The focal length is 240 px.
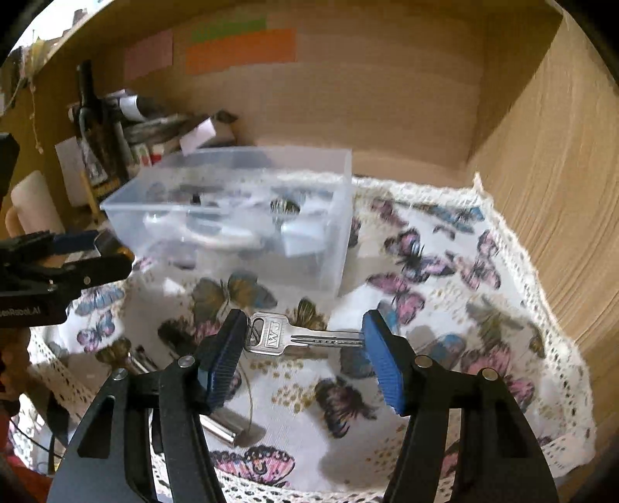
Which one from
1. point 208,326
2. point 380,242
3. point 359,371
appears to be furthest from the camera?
point 380,242

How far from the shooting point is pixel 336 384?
141mm

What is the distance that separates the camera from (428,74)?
256 mm

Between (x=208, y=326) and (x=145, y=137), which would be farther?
(x=145, y=137)

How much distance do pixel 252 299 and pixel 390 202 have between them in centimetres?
23.0

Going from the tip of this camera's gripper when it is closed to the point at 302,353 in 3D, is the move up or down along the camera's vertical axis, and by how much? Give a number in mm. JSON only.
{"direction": "down", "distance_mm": 32}

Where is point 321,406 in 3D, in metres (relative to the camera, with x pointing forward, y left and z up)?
(0.130, -0.011, -0.094)

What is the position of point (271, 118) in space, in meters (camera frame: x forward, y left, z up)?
(0.362, 0.055, 0.238)

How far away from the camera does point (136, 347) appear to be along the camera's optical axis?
5.96 inches

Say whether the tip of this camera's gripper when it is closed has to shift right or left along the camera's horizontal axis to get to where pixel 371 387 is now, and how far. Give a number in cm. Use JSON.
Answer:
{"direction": "right", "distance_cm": 4.4}

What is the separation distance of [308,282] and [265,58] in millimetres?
363

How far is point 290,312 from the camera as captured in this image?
184 millimetres

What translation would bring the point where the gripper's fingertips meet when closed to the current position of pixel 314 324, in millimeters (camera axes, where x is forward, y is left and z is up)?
(49, -7, -15)

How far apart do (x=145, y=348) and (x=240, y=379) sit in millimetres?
86

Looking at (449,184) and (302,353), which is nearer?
(302,353)

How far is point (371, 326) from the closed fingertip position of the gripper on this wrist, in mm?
40

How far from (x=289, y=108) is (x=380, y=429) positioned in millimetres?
430

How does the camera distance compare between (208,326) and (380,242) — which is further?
(380,242)

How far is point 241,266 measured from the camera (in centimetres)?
20.5

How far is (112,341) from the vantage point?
0.151 m

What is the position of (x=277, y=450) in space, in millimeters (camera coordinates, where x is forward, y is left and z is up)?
(106, 15, -114)

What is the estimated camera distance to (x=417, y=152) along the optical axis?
353 millimetres

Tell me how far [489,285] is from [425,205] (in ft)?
0.509

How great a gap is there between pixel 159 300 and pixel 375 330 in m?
0.187

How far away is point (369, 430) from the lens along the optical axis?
114 mm

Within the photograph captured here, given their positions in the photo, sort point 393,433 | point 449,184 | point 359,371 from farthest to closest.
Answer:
point 449,184 > point 359,371 > point 393,433

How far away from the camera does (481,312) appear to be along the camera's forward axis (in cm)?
15.8
